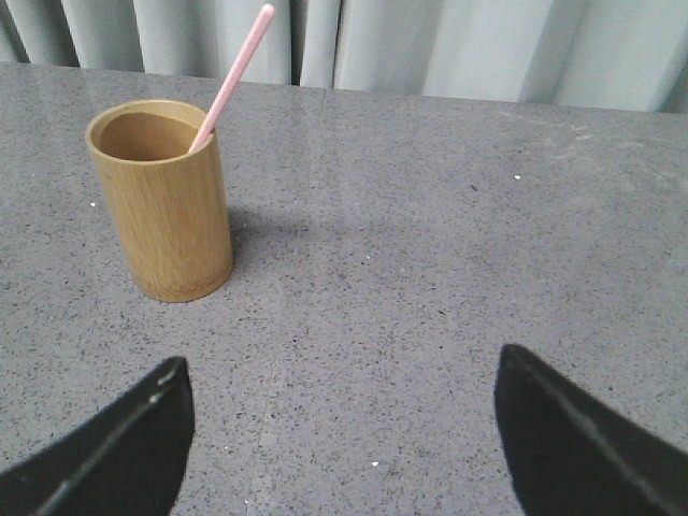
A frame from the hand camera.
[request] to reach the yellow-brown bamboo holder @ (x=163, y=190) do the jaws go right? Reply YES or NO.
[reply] NO
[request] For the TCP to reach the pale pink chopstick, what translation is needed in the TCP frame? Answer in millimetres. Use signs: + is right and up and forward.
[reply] (-62, 62, 230)
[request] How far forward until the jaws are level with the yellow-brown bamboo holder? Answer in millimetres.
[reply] 222
